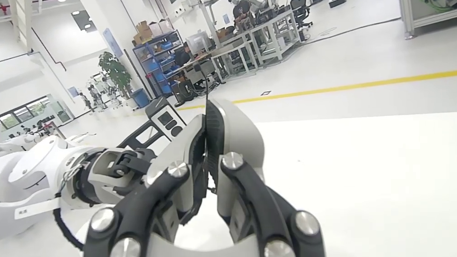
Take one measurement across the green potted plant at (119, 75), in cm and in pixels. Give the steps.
Real size ≈ 130.7 cm
Edge pixels: (101, 54), (131, 89)
Size in the image = sqrt((131 - 101)^2 + (89 - 54)^2) = 46 px
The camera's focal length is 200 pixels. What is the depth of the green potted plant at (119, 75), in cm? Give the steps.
Depth = focal length * real size / size in the image = 200 * 130.7 / 46 = 568.3 cm
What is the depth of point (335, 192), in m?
0.354
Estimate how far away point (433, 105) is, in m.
1.344
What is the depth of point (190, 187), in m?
0.087
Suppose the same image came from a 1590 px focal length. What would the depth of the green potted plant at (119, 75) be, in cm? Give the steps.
Depth = focal length * real size / size in the image = 1590 * 130.7 / 46 = 4517.7 cm
